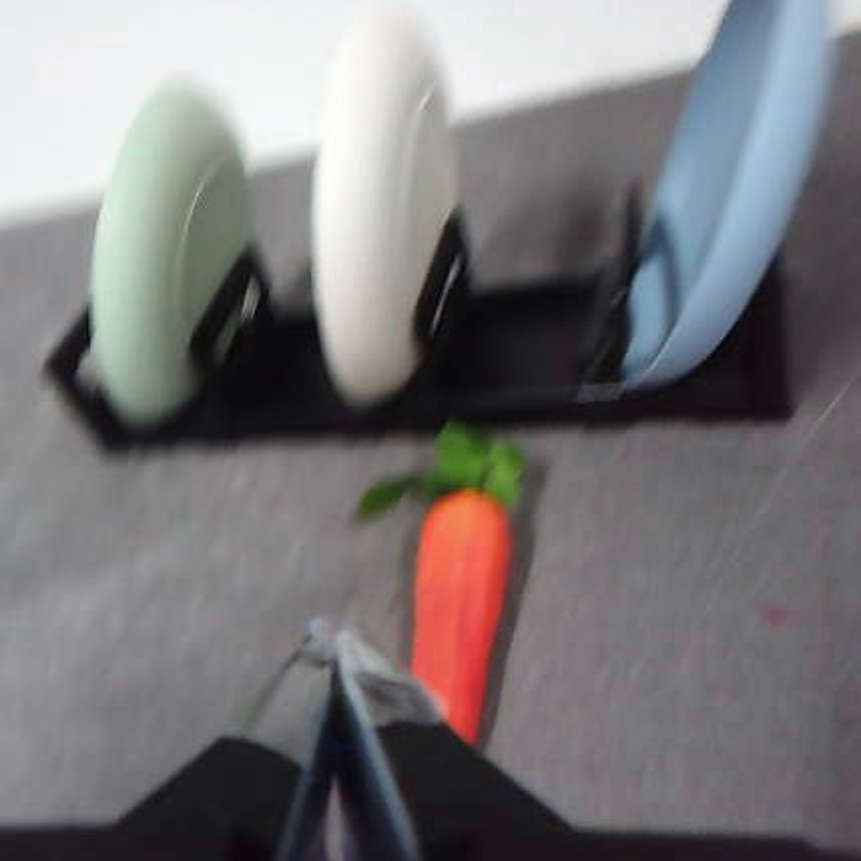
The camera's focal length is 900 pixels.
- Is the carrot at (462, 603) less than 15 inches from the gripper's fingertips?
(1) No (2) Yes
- 2
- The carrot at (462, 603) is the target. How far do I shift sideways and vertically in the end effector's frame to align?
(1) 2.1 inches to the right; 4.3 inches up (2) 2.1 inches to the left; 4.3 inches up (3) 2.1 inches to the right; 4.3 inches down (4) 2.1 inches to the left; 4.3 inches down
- 3
